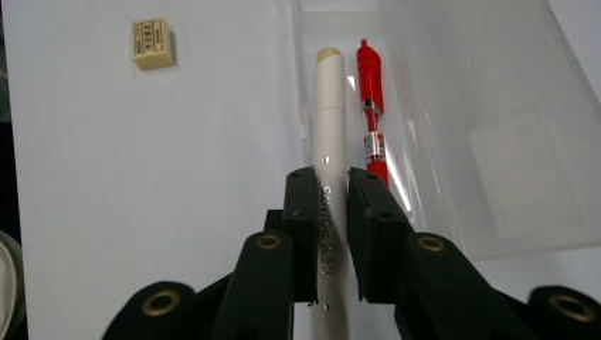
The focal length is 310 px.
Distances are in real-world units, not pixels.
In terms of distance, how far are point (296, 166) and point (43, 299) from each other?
151 millimetres

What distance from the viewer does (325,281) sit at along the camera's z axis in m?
0.086

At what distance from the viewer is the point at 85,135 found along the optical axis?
19.3 centimetres

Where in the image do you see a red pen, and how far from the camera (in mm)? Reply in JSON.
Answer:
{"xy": [369, 106], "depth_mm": 193}

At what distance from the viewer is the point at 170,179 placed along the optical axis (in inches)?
7.24

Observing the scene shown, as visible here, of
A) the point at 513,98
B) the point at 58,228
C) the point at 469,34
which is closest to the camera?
the point at 513,98

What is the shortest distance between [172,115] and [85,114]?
0.184ft

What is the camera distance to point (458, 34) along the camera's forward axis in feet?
0.761

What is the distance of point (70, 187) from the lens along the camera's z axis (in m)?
0.180

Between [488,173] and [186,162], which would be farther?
[186,162]

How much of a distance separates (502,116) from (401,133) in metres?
0.064

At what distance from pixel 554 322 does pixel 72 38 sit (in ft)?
0.956

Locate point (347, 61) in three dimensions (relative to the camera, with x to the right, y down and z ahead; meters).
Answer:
(0.034, -0.077, 0.219)

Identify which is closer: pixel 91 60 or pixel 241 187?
pixel 241 187

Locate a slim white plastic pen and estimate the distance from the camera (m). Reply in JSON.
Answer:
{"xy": [329, 142], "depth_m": 0.096}

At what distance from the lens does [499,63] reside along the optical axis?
0.477 ft

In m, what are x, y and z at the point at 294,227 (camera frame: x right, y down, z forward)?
(-0.001, 0.013, 0.071)

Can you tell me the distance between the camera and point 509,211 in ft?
0.446

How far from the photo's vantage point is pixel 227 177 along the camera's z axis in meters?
0.185
